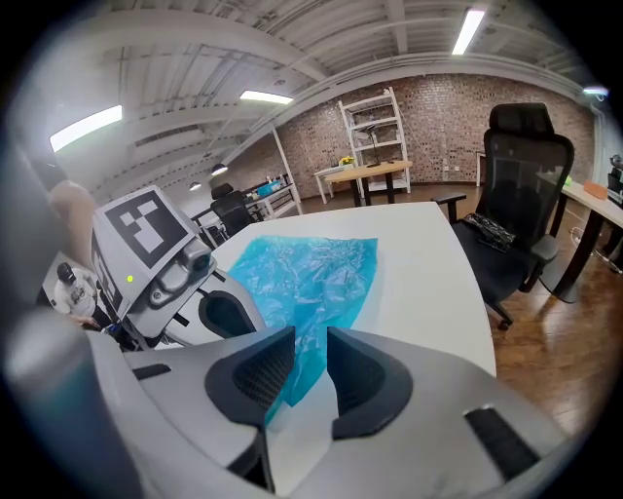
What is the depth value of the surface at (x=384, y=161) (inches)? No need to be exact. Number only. 113
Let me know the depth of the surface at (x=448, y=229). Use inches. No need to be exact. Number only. 9
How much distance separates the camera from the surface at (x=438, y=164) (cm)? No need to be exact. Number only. 229
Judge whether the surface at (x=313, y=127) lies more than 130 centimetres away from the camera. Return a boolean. true
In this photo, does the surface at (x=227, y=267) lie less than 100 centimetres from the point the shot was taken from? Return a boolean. true
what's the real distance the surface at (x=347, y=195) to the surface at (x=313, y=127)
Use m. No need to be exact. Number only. 1.99
